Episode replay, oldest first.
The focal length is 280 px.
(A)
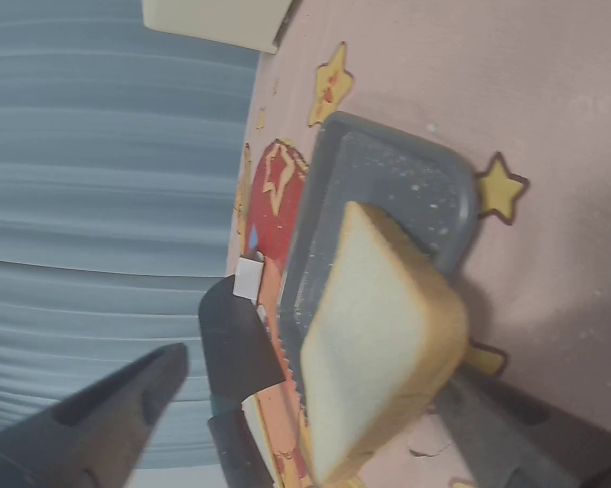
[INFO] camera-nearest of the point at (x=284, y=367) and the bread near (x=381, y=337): the bread near (x=381, y=337)
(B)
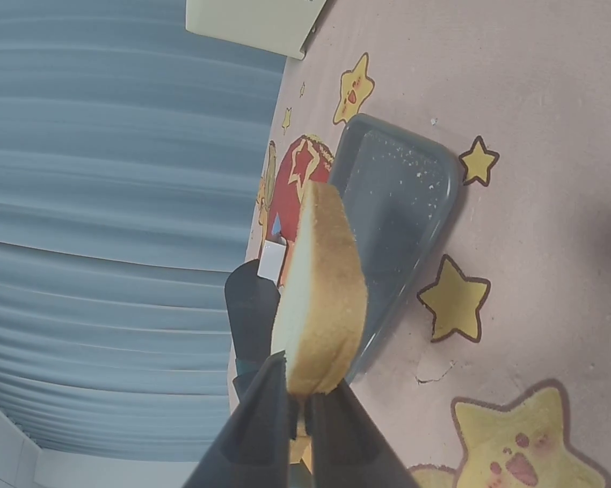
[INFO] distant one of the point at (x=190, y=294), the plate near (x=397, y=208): the point at (x=190, y=294)
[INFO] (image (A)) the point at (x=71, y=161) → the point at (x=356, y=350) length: 106 cm
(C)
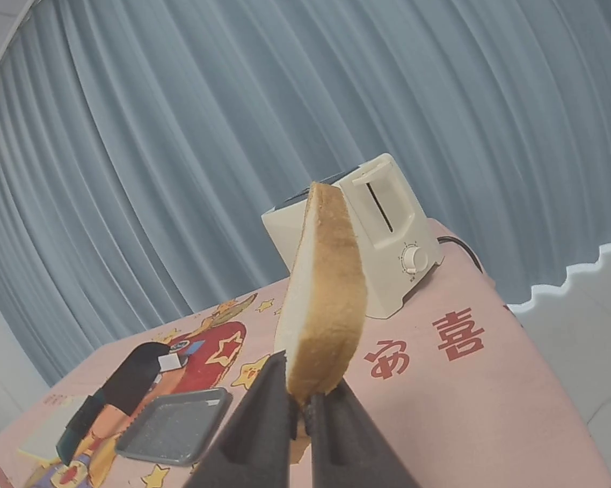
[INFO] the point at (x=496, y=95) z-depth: 78 cm
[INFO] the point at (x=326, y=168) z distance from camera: 100 cm
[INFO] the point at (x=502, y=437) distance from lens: 13 cm
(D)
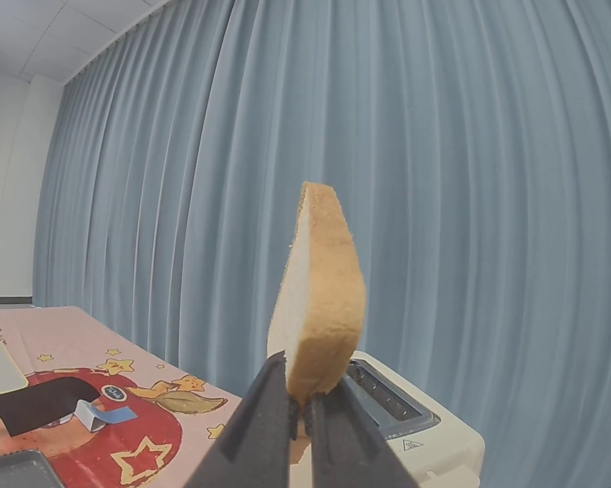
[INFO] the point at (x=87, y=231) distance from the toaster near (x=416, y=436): 235 cm
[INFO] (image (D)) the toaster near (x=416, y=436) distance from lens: 18 cm
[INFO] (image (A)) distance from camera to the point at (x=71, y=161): 73 cm
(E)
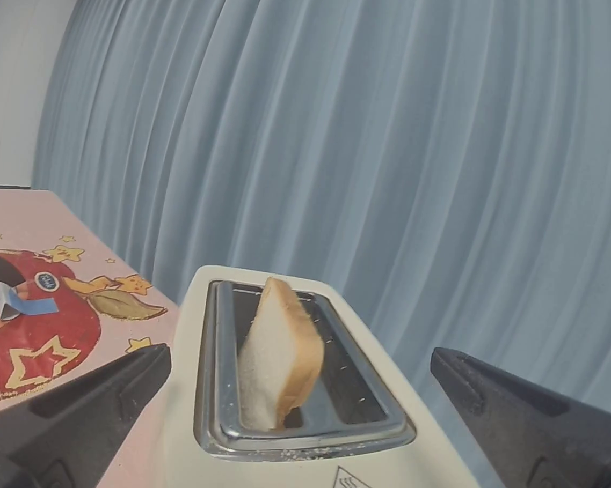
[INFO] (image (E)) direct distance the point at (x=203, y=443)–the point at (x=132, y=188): 152 cm
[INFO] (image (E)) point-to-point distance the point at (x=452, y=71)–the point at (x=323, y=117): 40 cm
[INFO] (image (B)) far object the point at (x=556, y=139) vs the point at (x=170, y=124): the point at (x=170, y=124)
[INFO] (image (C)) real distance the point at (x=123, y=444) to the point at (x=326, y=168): 96 cm
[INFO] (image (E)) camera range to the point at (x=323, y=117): 77 cm
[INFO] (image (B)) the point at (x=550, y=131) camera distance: 7 cm
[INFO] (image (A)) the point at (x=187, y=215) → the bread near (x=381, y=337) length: 106 cm
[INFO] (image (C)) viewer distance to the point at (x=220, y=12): 84 cm
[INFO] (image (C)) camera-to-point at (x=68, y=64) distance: 101 cm
